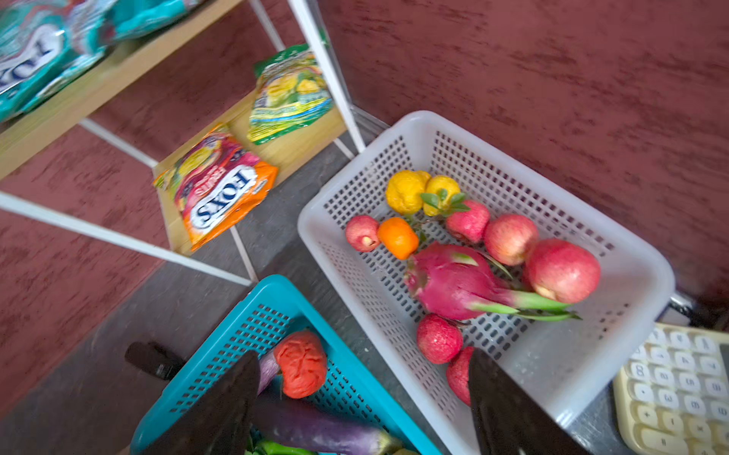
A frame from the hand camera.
### If the picture were reflected across its vertical centre line, is the dragon fruit near 452,280 then to the right or left of the red apple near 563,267?
Right

### Is it accurate to tell a viewer of this photo that the red apple sits on the right side of the dragon fruit near 452,280?
Yes

